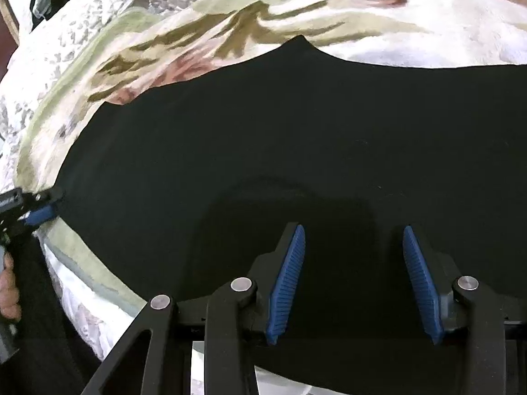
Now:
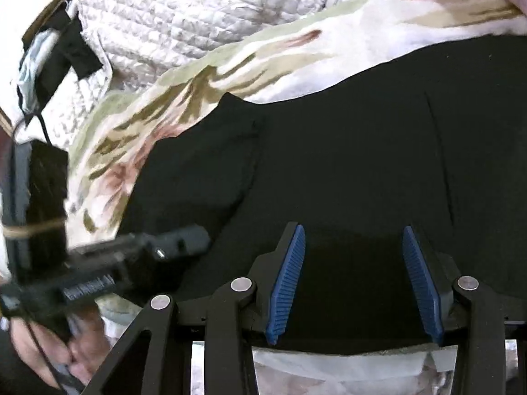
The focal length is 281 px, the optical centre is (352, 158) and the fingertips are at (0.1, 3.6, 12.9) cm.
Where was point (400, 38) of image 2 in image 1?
[512, 40]
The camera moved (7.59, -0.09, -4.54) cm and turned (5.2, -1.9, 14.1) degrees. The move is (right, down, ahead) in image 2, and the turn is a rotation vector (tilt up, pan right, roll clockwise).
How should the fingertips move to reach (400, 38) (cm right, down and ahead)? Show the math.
Same point in image 1: (512, 40)
Lens distortion: too large to triangulate
Depth ≈ 25.2 cm
Right of the camera ≈ 4.7 cm
Down from the camera ≈ -11.6 cm
Offset = (right, down, depth) − fingertips = (4.7, -11.6, 25.2) − (0.1, 3.6, 12.9) = (4.6, -15.2, 12.3) cm
Would closing now pinch that exact spot? no
